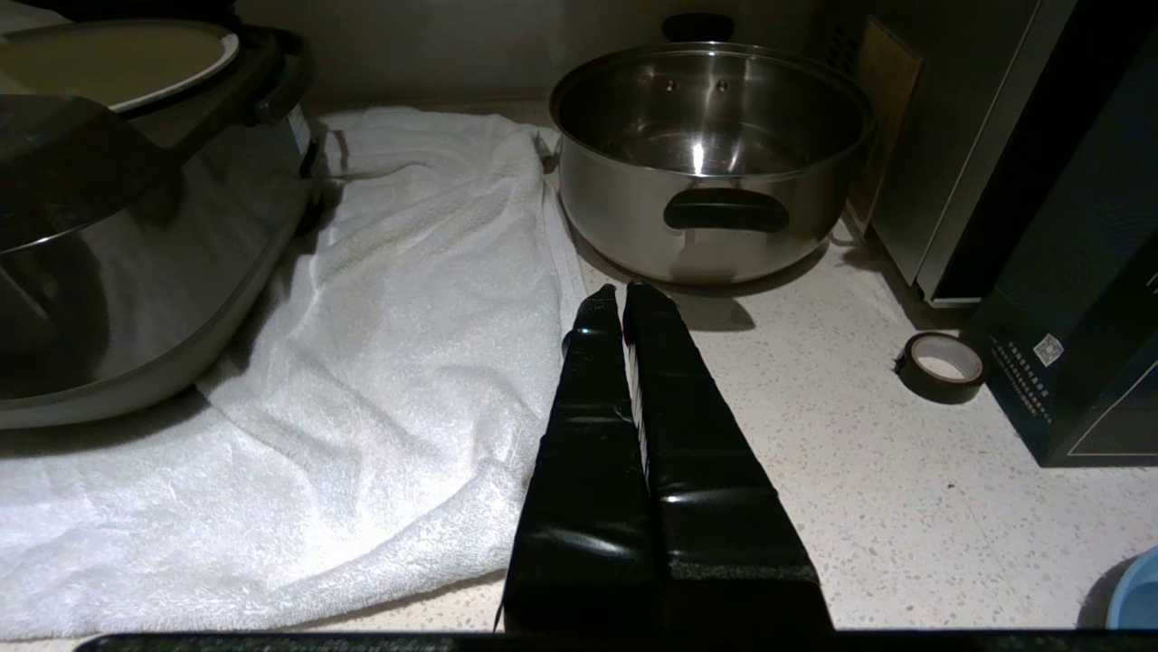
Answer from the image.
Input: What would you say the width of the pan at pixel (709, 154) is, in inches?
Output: 8.4in.
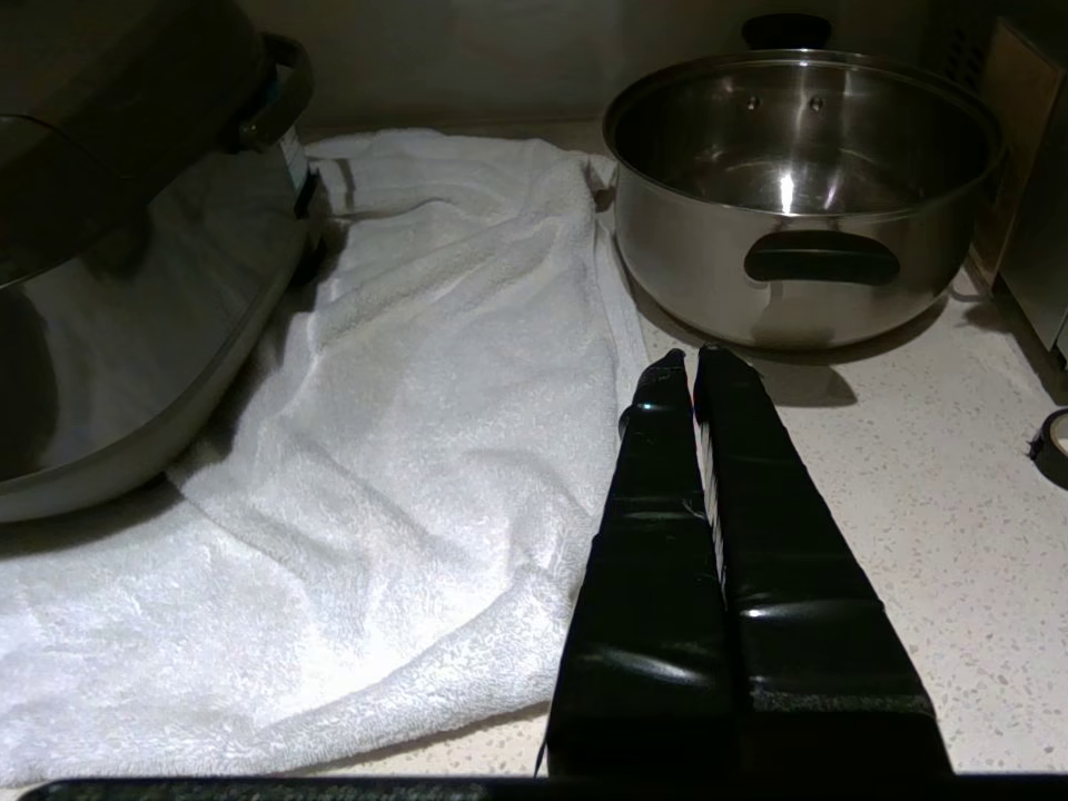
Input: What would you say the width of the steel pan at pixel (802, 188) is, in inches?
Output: 8.4in.
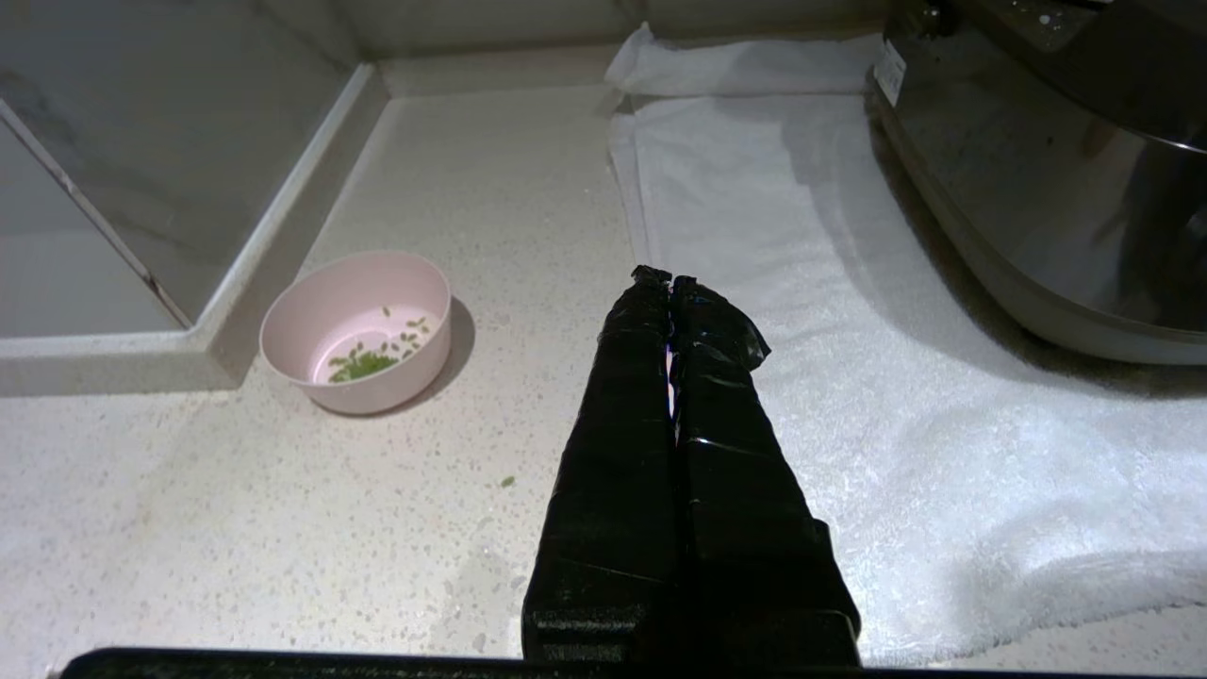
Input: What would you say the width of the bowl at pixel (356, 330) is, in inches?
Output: 4.6in.
